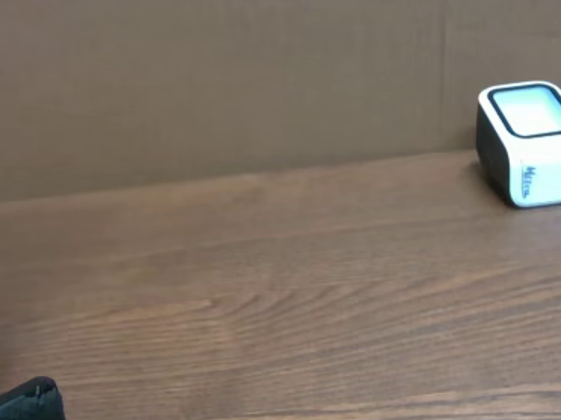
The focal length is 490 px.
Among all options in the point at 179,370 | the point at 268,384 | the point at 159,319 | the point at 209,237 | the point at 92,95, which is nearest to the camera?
the point at 268,384

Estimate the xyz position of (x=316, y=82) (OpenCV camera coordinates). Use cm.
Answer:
(4.4, -15.2, 59.5)

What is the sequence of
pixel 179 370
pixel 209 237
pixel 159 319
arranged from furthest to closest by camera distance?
1. pixel 209 237
2. pixel 159 319
3. pixel 179 370

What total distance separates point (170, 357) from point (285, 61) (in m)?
0.374

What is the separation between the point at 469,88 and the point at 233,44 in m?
0.286

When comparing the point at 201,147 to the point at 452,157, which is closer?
the point at 452,157

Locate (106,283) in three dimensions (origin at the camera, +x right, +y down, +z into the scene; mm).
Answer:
(-157, 67, 454)

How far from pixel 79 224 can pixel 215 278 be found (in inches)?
8.85

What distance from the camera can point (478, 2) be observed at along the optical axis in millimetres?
543

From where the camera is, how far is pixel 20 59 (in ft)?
1.998

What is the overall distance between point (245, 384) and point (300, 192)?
0.284 metres

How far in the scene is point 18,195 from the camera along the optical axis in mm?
693

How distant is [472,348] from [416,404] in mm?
62

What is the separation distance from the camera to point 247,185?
0.605m

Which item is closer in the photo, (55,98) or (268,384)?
(268,384)

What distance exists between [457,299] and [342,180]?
0.245 metres

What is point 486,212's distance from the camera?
46.8 cm

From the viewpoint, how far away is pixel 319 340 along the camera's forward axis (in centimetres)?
34.6

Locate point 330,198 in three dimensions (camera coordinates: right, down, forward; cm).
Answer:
(5.6, -1.2, 54.1)

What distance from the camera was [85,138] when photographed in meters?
0.648

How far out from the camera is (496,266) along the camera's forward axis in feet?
1.281

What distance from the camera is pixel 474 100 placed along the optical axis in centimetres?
59.2

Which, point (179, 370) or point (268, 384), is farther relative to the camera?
point (179, 370)
